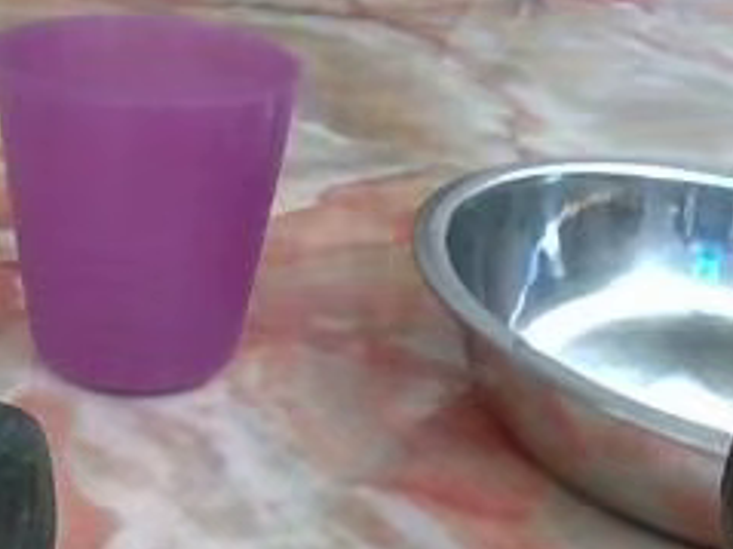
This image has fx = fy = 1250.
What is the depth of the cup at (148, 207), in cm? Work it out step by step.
Real size ≈ 6.2 cm
Edge pixels: (10, 207), (271, 207)
Apparent size = 271 - 10 = 261 px
Depth = focal length · real size / apparent size = 1250 · 6.2 / 261 = 29.7 cm
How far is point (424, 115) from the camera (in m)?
0.567
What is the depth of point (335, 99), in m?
0.572
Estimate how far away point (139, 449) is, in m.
0.296
